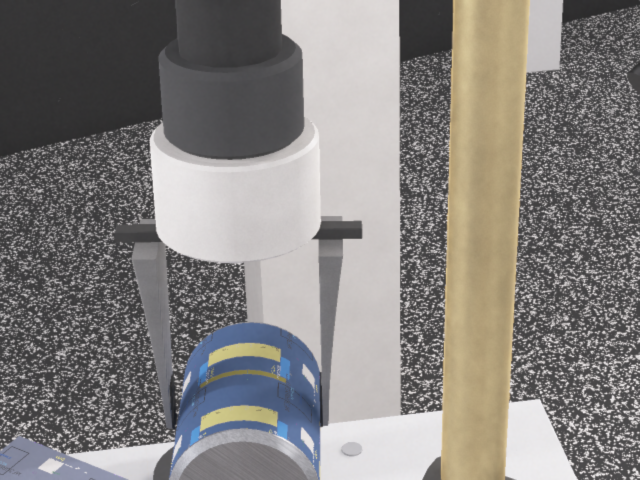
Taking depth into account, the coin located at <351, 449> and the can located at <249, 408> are sixty-one centimetres apart.
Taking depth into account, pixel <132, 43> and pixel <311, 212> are two hundred ninety-three centimetres apart.
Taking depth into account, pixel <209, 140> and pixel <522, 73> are twenty-four centimetres apart.
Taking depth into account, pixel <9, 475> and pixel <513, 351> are one hundred seventy-three centimetres apart.
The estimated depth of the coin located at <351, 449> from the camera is one hundred thirty-eight centimetres.
